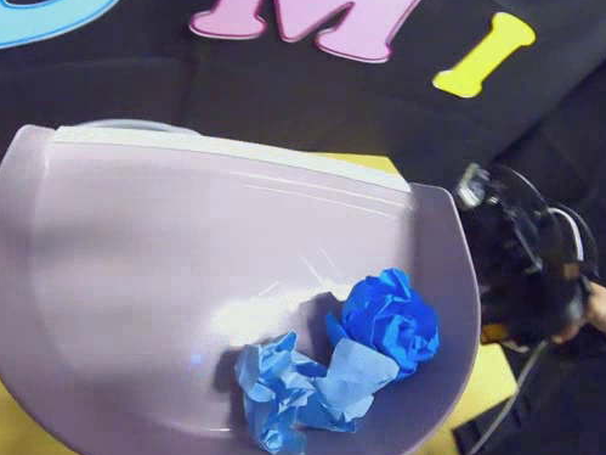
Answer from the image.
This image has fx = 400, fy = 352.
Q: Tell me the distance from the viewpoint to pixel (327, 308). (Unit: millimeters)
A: The camera is 156 mm from pixel (327, 308).
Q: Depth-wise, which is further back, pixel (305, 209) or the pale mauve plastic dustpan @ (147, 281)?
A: Pixel (305, 209), by depth.
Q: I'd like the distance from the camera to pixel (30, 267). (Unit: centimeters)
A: Close to 11.8 cm.
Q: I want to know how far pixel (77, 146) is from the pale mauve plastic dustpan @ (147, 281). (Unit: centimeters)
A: Looks like 7.4 cm.
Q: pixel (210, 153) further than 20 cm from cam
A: No
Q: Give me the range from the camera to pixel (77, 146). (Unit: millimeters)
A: 143 mm.
